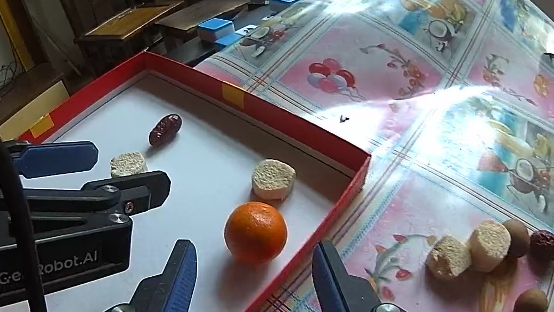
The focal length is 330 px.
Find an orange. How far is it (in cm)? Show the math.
Location: (257, 232)
Opposite edges: (226, 221), (284, 244)
Apparent size = sqrt((284 - 226)^2 + (244 - 221)^2) = 62 px
True size: about 3.2 cm
Depth = focal length * true size / apparent size = 330 * 3.2 / 62 = 17.0 cm
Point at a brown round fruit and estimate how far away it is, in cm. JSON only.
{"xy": [520, 239], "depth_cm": 14.8}
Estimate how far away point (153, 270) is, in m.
0.187
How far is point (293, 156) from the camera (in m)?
0.238
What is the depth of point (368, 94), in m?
0.288
